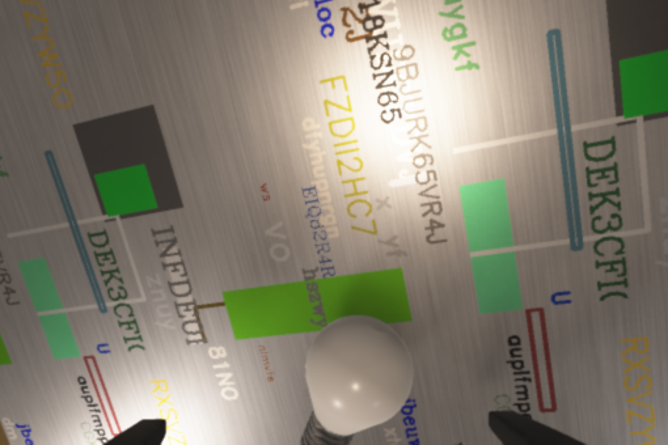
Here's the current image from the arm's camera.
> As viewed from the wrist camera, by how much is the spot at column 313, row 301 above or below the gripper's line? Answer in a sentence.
In the gripper's frame, the spot at column 313, row 301 sits relative to its pointing line, up or down, at 1.3 inches up.
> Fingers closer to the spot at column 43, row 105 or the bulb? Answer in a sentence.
The fingertips lie closer to one of the bulb and the spot at column 43, row 105: the bulb.
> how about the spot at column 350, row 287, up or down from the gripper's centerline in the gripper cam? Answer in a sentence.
The gripper, to aim squarely at the spot at column 350, row 287, must move in the image up.
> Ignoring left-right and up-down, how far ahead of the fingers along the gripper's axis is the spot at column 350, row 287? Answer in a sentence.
Moving straight along its axis, the tool tip reaches the level of the spot at column 350, row 287 after 0.4 inches.
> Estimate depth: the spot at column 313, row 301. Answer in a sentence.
The distance between the lens and the spot at column 313, row 301 is 6.2 inches.
